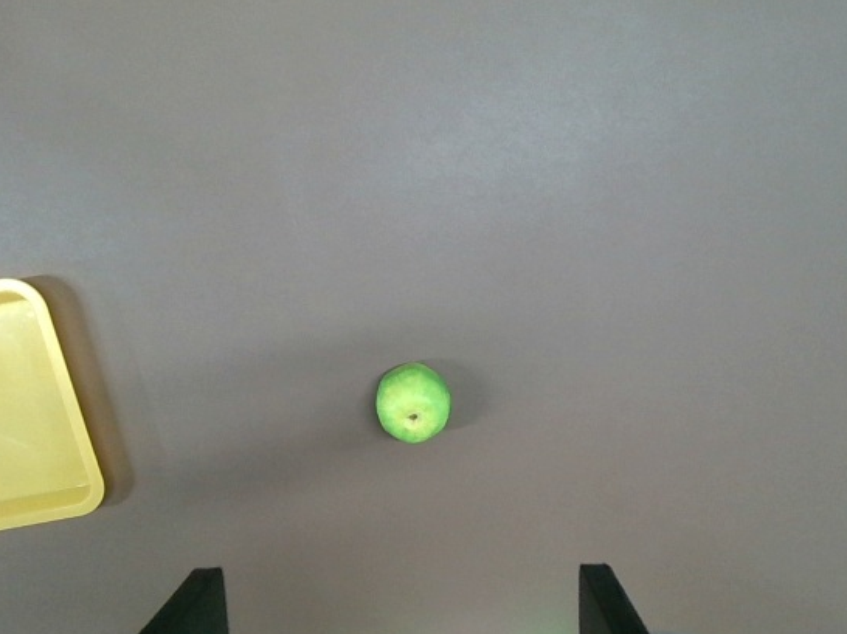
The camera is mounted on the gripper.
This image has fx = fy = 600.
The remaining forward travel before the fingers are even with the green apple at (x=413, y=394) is 17.0 inches.
